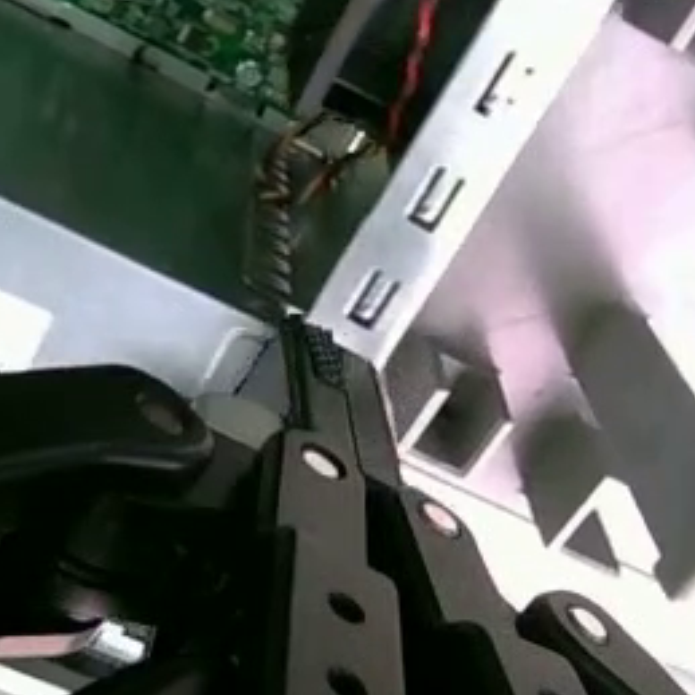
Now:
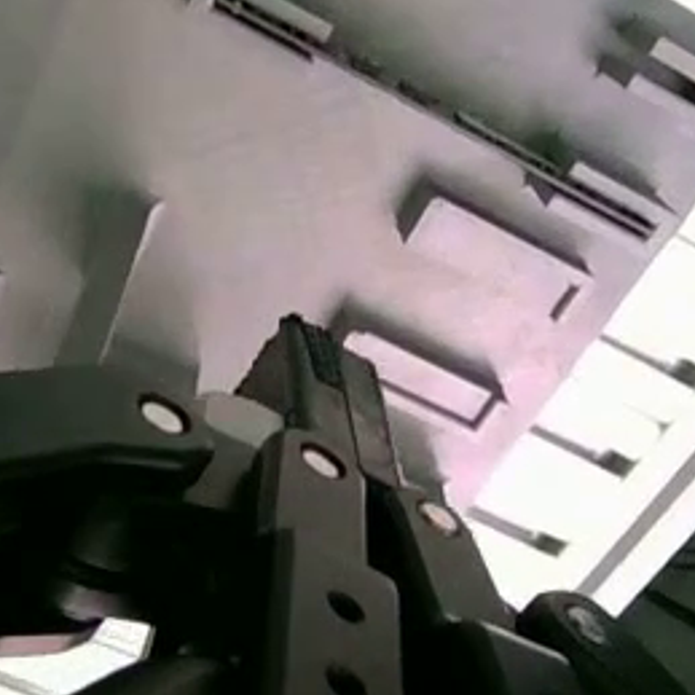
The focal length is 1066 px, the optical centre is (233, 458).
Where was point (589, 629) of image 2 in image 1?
on the gripper
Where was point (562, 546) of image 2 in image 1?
out of view
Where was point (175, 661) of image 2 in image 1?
on the gripper
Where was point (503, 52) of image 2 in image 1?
out of view
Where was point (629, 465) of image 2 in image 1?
out of view
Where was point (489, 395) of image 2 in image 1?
out of view
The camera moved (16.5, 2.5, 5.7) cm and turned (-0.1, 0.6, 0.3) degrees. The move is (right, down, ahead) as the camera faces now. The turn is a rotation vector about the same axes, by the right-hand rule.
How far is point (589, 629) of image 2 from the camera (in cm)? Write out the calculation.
Same point in image 1: it moves with the camera, so can't triangulate
Depth by eye ≈ 11.8 cm
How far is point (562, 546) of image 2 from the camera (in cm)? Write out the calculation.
Same point in image 1: out of view, so can't triangulate
Depth by eye ≈ 39.1 cm
